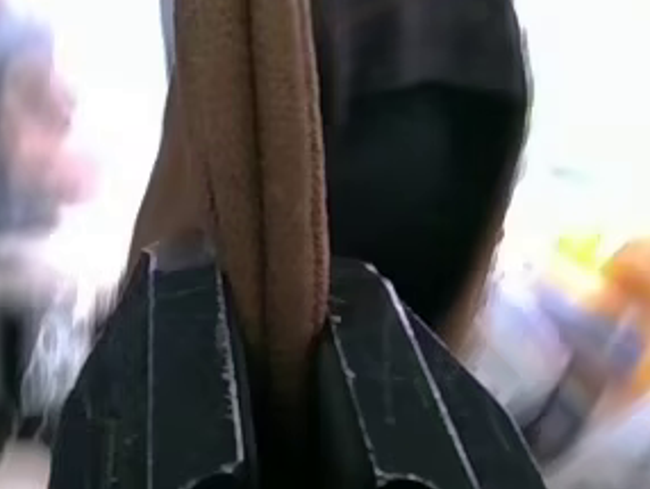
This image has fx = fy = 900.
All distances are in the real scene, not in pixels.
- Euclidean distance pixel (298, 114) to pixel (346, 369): 0.9 inches.
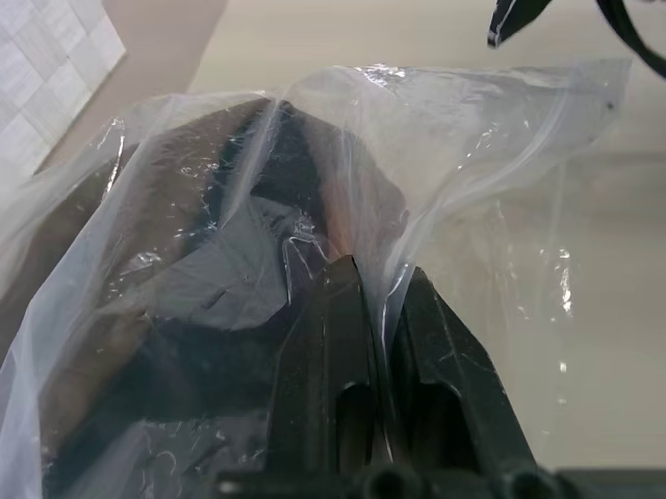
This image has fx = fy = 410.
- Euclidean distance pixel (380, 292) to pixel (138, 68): 13.2 inches.
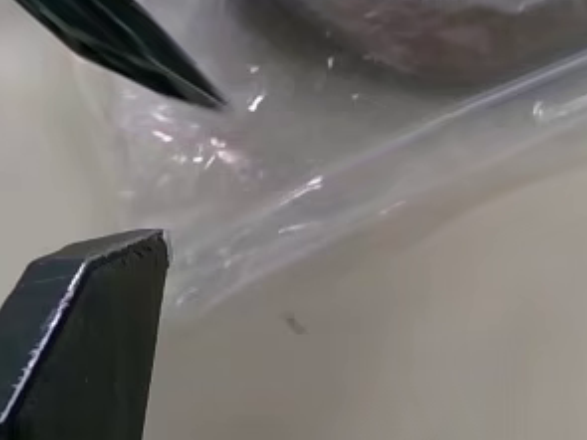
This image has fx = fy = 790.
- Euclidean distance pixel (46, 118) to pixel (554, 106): 6.1 inches.
